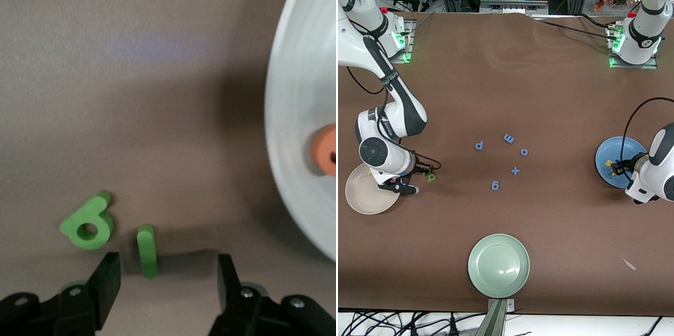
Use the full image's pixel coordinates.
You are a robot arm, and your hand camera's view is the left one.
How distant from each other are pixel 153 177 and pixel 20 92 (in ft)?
0.25

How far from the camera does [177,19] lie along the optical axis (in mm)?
122

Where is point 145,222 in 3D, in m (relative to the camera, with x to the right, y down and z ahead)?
(-0.013, 0.031, 0.155)

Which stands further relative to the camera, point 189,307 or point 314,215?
point 189,307

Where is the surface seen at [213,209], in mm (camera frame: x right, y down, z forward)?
(26, 23, 150)

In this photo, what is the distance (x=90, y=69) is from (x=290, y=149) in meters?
0.10

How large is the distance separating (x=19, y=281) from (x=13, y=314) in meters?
0.08

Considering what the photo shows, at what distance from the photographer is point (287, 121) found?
0.396 feet

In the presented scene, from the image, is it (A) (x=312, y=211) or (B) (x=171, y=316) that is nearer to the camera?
(A) (x=312, y=211)

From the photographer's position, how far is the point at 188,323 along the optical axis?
0.18m

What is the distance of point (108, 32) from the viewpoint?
12.6 centimetres

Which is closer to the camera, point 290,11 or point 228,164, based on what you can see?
point 290,11

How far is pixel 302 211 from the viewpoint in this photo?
4.71 inches

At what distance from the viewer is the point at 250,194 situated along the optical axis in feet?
0.48

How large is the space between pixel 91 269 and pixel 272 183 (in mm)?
118

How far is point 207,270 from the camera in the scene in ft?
0.54

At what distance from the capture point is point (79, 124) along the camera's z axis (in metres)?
0.14

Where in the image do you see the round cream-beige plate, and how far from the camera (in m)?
(298, 211), 0.118 m
